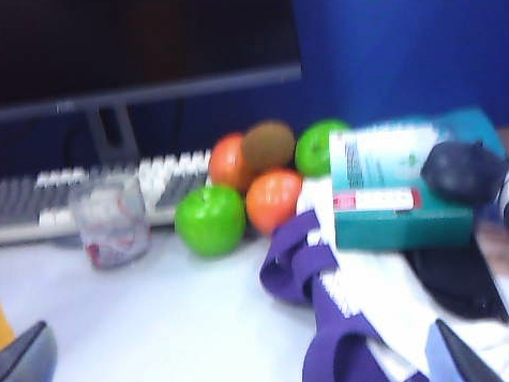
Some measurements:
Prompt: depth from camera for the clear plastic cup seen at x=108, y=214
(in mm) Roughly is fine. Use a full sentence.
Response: Relative to the camera, the clear plastic cup seen at x=108, y=214 sits at a depth of 545mm.

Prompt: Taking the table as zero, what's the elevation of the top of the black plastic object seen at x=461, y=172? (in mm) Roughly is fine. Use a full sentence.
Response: The top of the black plastic object seen at x=461, y=172 is 121mm above the table.

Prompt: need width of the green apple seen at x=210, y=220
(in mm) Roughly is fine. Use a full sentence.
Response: The width of the green apple seen at x=210, y=220 is 77mm.

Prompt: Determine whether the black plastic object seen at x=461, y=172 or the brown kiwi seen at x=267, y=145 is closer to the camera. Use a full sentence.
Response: Checking the black plastic object seen at x=461, y=172 against the brown kiwi seen at x=267, y=145, the one with less depth is the black plastic object.

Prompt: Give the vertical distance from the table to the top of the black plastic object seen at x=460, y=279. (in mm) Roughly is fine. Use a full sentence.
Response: Measured up from the table, the highest point of the black plastic object seen at x=460, y=279 is at 52mm.

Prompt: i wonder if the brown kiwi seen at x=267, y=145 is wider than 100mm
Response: nope

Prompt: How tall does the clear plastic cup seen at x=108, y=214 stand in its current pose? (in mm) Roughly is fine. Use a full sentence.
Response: The clear plastic cup seen at x=108, y=214 stands 87mm high.

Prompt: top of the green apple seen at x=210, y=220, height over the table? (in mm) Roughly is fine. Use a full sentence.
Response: The top of the green apple seen at x=210, y=220 is 65mm above the table.

